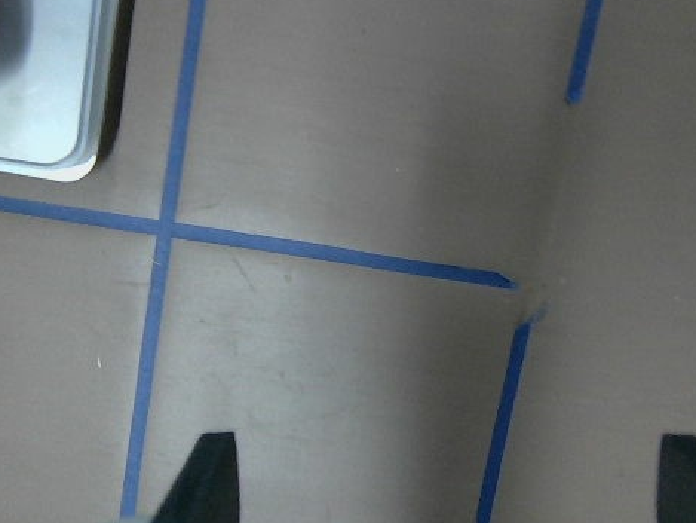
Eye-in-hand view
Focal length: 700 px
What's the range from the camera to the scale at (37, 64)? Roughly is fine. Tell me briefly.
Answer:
Roughly 40 centimeters from the viewpoint.
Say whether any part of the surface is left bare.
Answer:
Yes, most of it.
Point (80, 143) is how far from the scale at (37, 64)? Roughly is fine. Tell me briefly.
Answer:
Somewhere around 5 centimeters.
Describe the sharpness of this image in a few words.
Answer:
Slightly soft and grainy.
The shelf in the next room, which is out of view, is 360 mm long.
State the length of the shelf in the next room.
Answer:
The shelf in the next room is 360 mm long.
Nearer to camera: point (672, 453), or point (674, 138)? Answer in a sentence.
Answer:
Point (672, 453) is nearer.
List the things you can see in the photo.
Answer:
Strips of blue tape on a grey-brown surface, the corner of a pale object with rounded edges, and dark gripper tips at the bottom.
